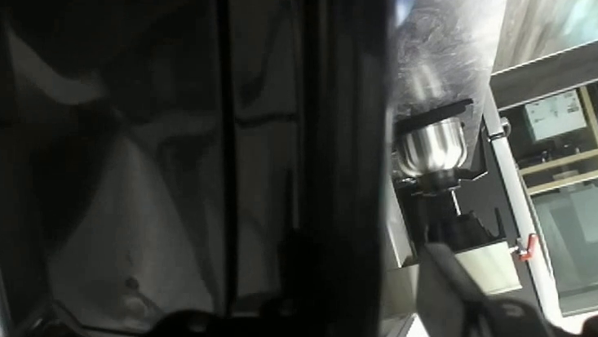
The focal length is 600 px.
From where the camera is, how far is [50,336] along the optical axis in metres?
0.221

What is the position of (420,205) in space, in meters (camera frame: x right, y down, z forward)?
(0.322, 0.100, 1.617)

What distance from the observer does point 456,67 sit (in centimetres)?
112.0

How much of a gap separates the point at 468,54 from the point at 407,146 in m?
0.475

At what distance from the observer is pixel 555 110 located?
5199mm

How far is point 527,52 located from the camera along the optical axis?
447.3 cm

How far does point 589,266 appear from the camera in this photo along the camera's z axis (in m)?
5.127

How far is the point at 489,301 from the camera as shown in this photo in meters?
0.138

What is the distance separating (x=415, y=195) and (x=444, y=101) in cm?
33.0

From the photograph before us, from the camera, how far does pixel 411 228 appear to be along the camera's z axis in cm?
163.6

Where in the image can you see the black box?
(98, 158)

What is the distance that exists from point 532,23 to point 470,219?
272.4 centimetres

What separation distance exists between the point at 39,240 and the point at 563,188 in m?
5.511

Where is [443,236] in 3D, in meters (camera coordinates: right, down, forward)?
(0.364, 0.173, 1.537)

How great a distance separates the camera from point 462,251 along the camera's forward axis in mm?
1439
